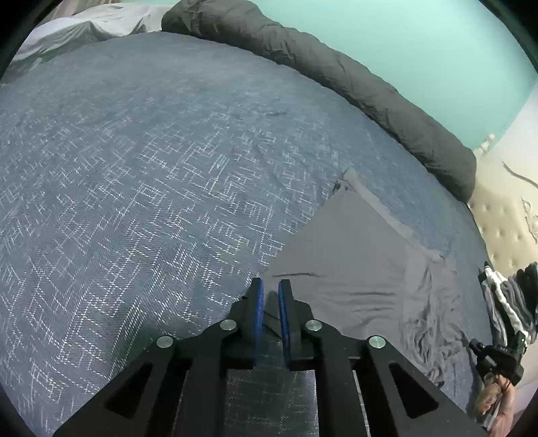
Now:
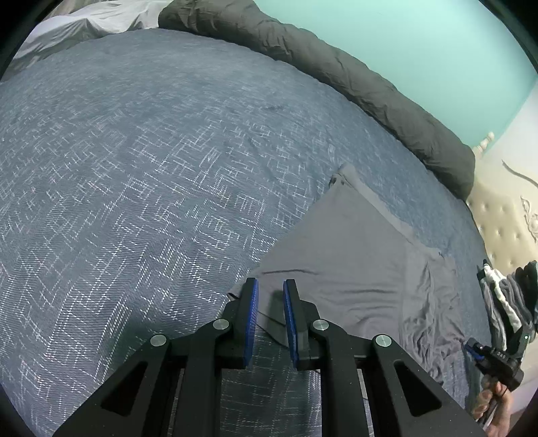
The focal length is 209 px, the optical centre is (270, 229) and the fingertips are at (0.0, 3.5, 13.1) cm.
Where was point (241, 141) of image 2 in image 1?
[248, 148]
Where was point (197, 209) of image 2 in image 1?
[208, 215]
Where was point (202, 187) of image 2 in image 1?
[212, 193]
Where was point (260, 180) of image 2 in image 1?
[267, 186]
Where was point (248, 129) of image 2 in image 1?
[254, 136]
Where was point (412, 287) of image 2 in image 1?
[413, 289]
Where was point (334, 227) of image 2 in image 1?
[337, 231]
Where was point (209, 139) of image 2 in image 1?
[218, 146]
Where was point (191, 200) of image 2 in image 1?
[201, 206]
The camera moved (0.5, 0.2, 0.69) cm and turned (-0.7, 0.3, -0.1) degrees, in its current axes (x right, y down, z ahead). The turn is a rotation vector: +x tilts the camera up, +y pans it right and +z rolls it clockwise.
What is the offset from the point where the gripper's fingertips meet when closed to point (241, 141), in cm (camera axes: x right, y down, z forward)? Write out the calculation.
Same point in image 1: (248, 148)
Lens distortion: small
Without the rotation = (248, 148) rotated by (0.7, -0.3, 0.1) degrees = (247, 145)
Parallax in x = 247 - 241 = 6 px, too small to triangulate
Depth by eye ≈ 20.1 cm
Right of the camera ≈ -3.0 cm
Down from the camera ≈ -9.1 cm
From the fingertips = (right, down, depth) - fingertips = (-3.0, -9.1, 20.1) - (0.0, 3.5, 13.1) = (-3.0, -12.6, 7.0) cm
Between the fingers? no
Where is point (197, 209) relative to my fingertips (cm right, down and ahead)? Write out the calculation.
Same point in image 1: (208, 215)
Lens distortion: small
Without the rotation = (208, 215) rotated by (0.7, -0.3, 0.1) degrees = (207, 212)
Parallax in x = 207 - 197 = 10 px
Pixels from centre = 207 - 270 = -63 px
Depth = (focal length · move right - pixels from centre · move ahead) / parallax = (209 · 0.5 - (-63) · 0.69) / 10 = (104.5 - (-43.47)) / 10 = 147.97 / 10 = 14.8 cm
Right of the camera ≈ -5.4 cm
Down from the camera ≈ -1.5 cm
From the fingertips = (right, down, depth) - fingertips = (-5.4, -1.5, 14.8) - (0.0, 3.5, 13.1) = (-5.4, -5.0, 1.7) cm
Between the fingers? no
